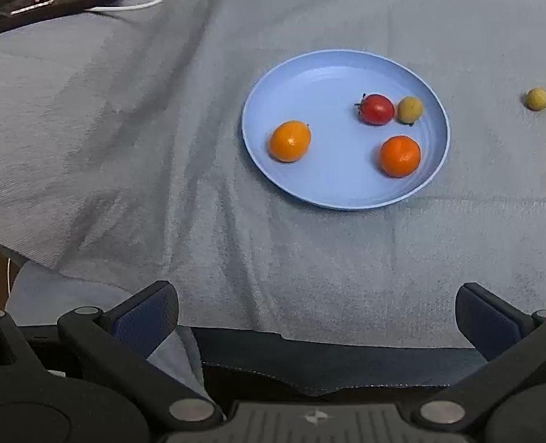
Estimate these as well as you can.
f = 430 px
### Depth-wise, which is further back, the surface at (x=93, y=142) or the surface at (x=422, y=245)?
The surface at (x=422, y=245).

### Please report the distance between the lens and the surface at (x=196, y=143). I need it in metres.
0.400 m.

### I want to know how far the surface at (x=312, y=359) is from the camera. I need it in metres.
0.332 m.

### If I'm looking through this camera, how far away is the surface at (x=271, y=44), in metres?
0.464 m.

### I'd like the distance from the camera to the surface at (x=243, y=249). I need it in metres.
0.345 m.

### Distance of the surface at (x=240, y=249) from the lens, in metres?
0.346 m.

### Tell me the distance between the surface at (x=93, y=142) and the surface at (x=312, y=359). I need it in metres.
0.235 m.

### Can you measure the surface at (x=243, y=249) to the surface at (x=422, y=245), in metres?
0.148 m.

